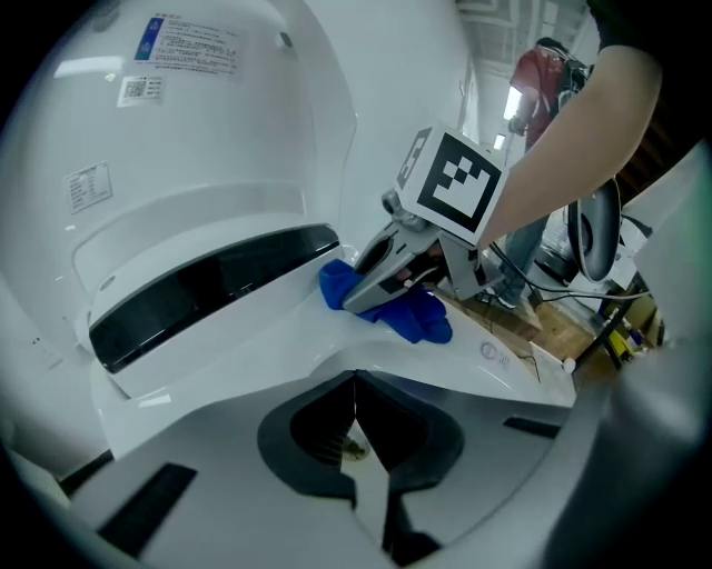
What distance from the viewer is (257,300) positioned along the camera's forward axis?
14.2 cm

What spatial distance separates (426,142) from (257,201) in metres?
0.221

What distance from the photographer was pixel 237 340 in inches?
4.97

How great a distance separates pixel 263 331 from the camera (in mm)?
146

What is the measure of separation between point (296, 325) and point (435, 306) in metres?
0.158

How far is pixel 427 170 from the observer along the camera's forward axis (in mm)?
85

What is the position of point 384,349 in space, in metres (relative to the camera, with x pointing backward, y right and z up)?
(-0.212, 0.037, -0.085)

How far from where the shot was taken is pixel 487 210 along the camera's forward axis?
0.093 meters

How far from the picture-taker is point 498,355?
0.183 meters

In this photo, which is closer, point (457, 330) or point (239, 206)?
point (239, 206)

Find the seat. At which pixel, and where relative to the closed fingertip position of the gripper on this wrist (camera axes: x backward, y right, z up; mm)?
[278,335], offset (-44, -85, 4)

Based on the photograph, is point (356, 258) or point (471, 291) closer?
point (471, 291)

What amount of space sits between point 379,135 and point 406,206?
0.207m

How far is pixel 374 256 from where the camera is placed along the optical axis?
20.1 centimetres

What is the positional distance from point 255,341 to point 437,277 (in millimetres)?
191

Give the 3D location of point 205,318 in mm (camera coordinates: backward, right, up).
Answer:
(-105, -118, -26)

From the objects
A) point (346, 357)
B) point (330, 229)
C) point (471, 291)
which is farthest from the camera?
point (330, 229)

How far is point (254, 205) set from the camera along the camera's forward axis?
7.86 inches
